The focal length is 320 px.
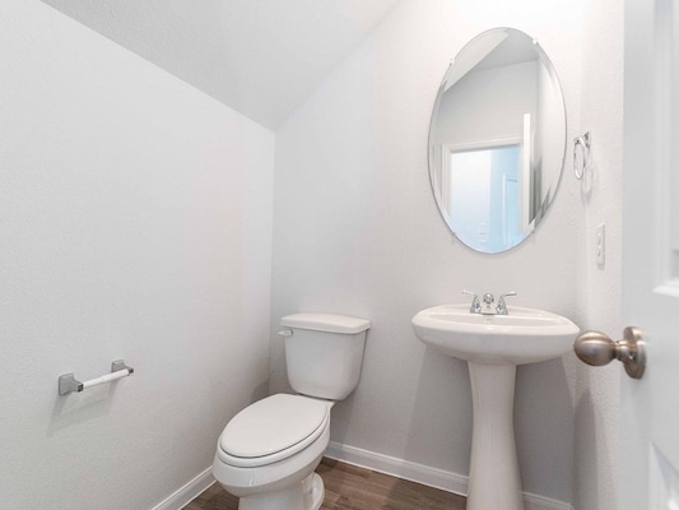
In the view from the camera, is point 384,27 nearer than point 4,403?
No

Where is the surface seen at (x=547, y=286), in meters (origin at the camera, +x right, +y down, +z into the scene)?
(0.85, 0.13, 1.25)

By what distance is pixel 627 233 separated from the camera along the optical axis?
1.43 ft

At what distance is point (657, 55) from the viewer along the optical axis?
0.36m

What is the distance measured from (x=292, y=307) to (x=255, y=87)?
1.15 meters

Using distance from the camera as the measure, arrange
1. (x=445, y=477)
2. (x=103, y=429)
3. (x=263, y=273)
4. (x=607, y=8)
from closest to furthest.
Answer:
(x=607, y=8), (x=103, y=429), (x=445, y=477), (x=263, y=273)

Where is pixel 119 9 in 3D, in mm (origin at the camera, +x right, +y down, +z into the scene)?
(-703, -789, 1075)

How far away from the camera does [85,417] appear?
3.59 feet

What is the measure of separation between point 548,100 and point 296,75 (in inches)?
46.6

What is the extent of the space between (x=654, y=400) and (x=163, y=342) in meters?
1.46

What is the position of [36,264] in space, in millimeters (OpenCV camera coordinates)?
(-874, 28, 987)

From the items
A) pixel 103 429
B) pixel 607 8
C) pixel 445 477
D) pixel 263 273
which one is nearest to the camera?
pixel 607 8

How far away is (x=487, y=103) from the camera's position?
139cm

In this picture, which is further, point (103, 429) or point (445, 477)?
point (445, 477)

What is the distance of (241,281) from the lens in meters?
1.69

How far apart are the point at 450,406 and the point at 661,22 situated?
1.44m

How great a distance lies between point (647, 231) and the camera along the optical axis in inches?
14.9

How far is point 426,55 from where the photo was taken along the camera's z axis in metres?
1.50

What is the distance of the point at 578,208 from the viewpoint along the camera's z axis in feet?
3.85

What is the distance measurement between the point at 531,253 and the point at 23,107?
177 centimetres

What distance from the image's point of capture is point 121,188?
118cm

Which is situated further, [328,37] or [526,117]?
[328,37]

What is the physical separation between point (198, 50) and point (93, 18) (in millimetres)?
338
